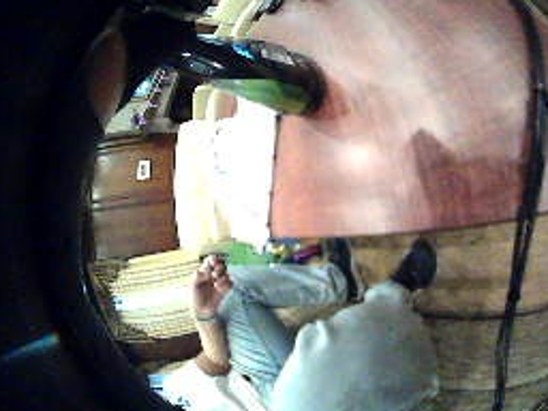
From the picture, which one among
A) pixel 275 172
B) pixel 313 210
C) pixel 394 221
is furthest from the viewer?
pixel 275 172

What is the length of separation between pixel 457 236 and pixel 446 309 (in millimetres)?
283

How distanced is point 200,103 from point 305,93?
71.9 centimetres

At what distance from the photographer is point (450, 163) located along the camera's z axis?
69mm

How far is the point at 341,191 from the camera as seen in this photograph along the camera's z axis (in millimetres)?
166

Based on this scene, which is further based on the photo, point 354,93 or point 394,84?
point 354,93

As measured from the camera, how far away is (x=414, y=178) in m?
0.096

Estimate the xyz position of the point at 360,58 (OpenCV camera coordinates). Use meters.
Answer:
(0.074, -0.144, 0.114)

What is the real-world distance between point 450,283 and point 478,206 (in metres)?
0.577

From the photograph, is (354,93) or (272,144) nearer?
(354,93)

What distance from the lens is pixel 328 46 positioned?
146mm

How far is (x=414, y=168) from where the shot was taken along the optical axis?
95 millimetres

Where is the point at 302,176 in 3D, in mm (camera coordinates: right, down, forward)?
(37, -37, 222)

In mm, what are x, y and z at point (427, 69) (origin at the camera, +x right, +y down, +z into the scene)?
(104, -101, 64)

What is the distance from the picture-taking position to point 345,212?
16.4cm

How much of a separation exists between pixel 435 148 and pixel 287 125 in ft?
0.675

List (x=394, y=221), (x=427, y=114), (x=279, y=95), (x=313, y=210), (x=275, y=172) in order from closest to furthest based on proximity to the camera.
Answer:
(x=427, y=114) → (x=394, y=221) → (x=279, y=95) → (x=313, y=210) → (x=275, y=172)

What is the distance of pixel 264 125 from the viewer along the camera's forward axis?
289 millimetres

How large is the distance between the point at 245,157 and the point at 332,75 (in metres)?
0.273

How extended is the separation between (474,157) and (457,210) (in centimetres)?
3.8

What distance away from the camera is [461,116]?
5.4 cm

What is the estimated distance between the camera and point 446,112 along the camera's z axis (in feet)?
0.206
